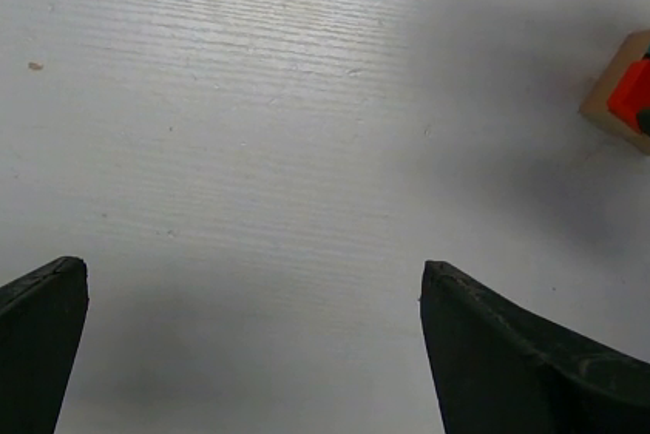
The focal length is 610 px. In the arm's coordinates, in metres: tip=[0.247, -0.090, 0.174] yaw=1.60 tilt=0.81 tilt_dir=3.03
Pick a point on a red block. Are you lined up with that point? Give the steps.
Red block: pixel (646, 87)
Where the gripper would land, going straight down: (218, 212)
Gap right in the picture ≈ 0.204 m
Gap up in the picture ≈ 0.061 m
Picture right, in the arm's axes = (cos(yaw), sin(yaw)) = (cos(1.60), sin(1.60)) = (-0.029, 1.000)
Picture up, in the arm's axes = (-sin(yaw), cos(yaw)) = (-1.000, -0.029)
Move = gap right × picture right + gap up × picture up = 0.204 × (-0.029, 1.000) + 0.061 × (-1.000, -0.029) = (-0.067, 0.202) m
Goal = tip + move = (0.247, -0.090) + (-0.067, 0.202) = (0.180, 0.112) m
Length of the move = √((-0.067)² + 0.202²) = 0.213 m
Lined up (within 0.02 m)? 0.213 ≥ 0.02, so no
